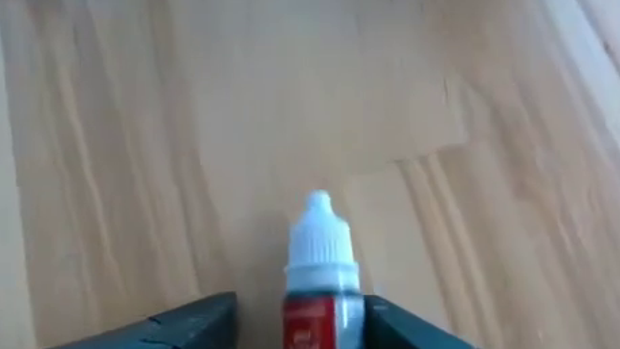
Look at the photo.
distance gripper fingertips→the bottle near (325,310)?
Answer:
Close to 17 mm.
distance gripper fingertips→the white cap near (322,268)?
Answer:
Close to 17 mm.
